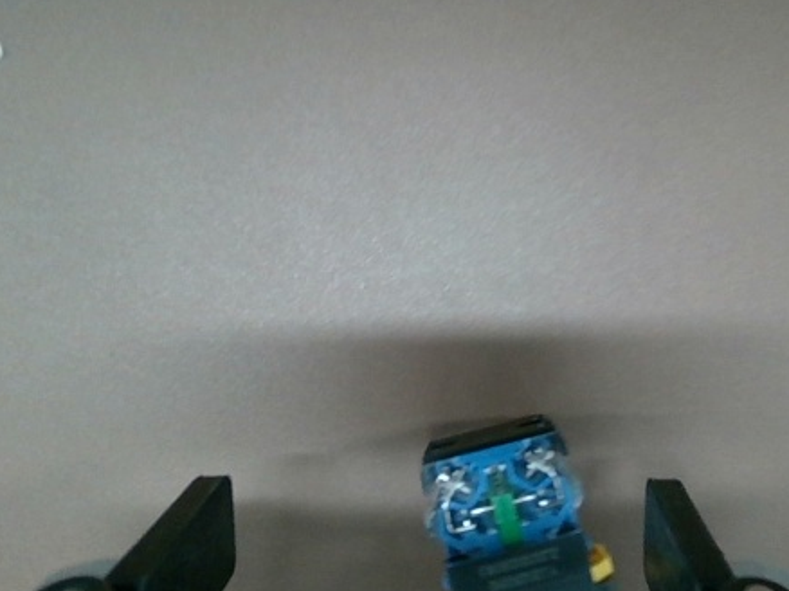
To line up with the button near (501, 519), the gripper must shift right.
